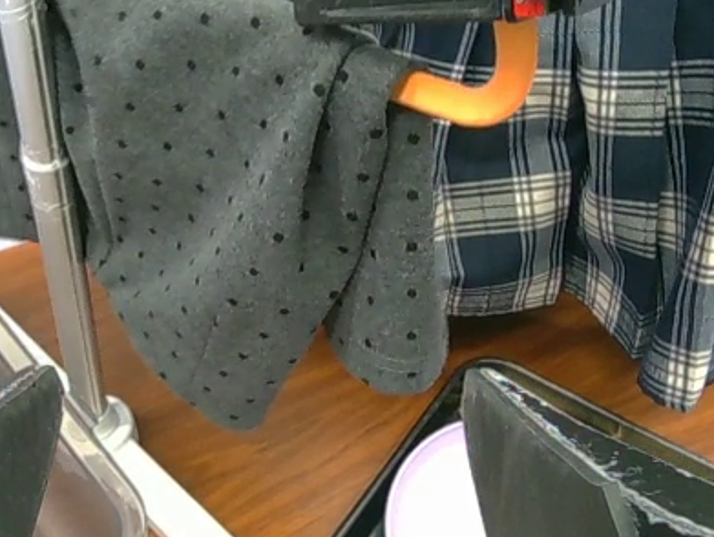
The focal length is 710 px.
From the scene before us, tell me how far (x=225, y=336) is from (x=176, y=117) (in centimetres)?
9.6

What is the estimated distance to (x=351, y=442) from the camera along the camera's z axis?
0.55 metres

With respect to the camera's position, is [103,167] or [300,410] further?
[300,410]

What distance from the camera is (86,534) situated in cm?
44.7

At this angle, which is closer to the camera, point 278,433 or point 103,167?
point 103,167

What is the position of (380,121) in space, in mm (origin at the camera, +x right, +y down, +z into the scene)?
(7, -49, 240)

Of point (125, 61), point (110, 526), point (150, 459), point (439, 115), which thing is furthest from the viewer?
point (150, 459)

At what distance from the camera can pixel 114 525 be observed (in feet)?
1.32

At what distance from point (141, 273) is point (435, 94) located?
186 millimetres

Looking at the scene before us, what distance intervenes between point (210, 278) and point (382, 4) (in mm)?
138

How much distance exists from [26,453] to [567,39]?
41.0 centimetres

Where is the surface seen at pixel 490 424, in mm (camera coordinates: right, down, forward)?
(24, 28, 130)

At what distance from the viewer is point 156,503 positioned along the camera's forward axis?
47.4 centimetres

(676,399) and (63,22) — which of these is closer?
(63,22)

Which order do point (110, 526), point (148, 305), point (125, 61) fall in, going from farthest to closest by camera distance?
point (110, 526), point (148, 305), point (125, 61)

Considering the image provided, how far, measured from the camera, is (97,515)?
427mm

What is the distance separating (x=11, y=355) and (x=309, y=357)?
243 millimetres

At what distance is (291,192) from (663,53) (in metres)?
0.27

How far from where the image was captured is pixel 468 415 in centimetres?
14.6

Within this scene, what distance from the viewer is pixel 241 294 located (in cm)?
29.4

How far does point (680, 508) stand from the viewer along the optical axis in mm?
81

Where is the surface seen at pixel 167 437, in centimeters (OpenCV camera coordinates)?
(-14.6, 13.0, 53.6)

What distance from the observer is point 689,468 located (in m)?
0.54
